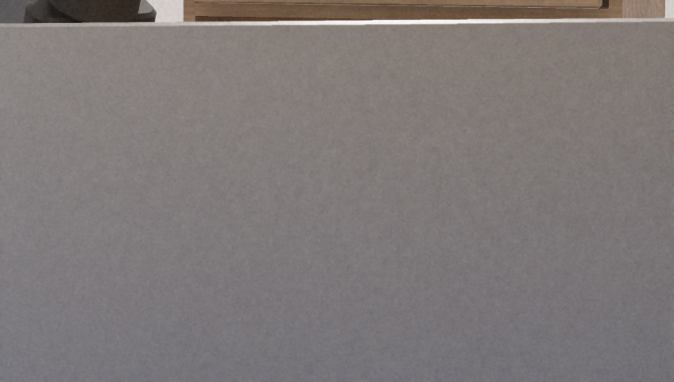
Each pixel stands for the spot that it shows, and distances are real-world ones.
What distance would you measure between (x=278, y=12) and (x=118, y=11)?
199 mm

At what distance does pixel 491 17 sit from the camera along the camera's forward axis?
3.705 ft

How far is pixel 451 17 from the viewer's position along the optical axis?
1.138 meters

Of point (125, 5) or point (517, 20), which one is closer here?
point (517, 20)

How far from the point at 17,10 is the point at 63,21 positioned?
1.488 m

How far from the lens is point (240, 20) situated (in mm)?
1273

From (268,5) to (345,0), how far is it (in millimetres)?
60

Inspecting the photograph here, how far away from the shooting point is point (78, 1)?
4.330ft

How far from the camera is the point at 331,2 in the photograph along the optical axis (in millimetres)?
1151

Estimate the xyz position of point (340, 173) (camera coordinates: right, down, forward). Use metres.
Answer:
(0.001, -0.006, 0.581)

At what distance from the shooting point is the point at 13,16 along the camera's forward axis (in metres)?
2.778

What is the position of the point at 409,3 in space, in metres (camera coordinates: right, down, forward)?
(0.047, -0.120, 1.133)

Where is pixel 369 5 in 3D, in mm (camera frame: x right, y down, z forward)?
(21, -121, 1155)

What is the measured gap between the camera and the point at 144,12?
136.8cm

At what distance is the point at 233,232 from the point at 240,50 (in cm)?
6.0

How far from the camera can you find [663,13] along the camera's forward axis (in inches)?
49.44

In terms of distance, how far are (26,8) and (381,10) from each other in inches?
12.65

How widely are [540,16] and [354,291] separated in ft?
1.850

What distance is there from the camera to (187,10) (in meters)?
1.198

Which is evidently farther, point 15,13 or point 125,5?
point 15,13

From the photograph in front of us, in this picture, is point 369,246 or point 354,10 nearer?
point 369,246

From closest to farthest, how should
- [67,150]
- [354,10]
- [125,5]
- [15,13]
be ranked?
[67,150] → [354,10] → [125,5] → [15,13]

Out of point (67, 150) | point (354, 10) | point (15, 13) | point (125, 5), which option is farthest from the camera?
point (15, 13)
